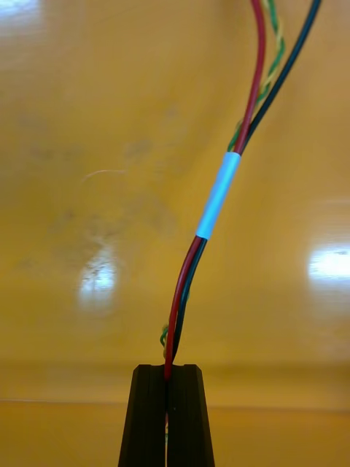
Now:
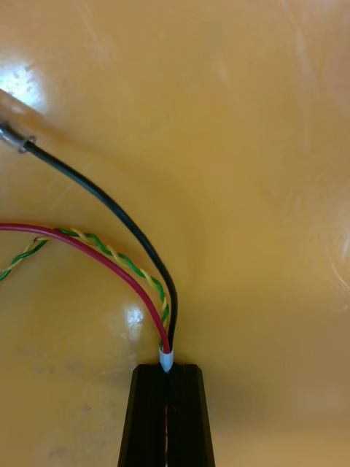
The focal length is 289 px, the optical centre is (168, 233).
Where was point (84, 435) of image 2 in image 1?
[56, 250]
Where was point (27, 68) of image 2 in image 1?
out of view
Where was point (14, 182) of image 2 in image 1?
out of view
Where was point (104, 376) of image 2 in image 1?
[99, 177]
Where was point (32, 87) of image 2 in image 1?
out of view
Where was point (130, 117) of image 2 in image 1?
out of view
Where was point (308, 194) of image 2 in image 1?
out of view
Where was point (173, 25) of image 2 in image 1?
out of view
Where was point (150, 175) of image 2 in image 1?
out of view
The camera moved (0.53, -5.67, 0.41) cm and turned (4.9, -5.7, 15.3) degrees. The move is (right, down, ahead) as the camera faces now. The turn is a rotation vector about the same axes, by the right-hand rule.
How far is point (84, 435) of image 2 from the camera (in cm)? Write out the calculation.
Match in image 1: (56, 250)
Lens distortion: too large to triangulate
Depth by eye ≈ 11.9 cm
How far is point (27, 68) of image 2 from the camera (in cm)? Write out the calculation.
Match in image 1: out of view, so can't triangulate
Depth by eye ≈ 6.1 cm
